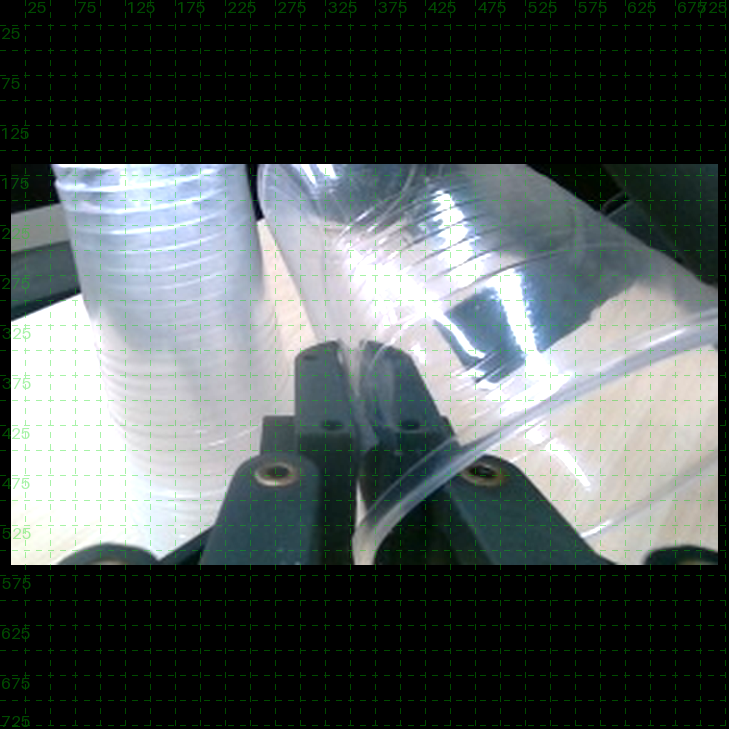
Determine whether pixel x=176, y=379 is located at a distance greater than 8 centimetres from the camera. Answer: Yes.
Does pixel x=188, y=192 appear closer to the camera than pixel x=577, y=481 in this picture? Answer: Yes.
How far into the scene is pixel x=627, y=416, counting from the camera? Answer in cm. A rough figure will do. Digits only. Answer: 15
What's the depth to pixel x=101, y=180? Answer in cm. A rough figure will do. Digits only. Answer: 13
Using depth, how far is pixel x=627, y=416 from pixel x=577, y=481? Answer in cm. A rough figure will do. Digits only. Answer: 2
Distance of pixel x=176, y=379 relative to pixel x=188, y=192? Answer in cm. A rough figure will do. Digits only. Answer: 5
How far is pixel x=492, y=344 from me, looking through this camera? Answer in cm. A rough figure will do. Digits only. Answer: 8
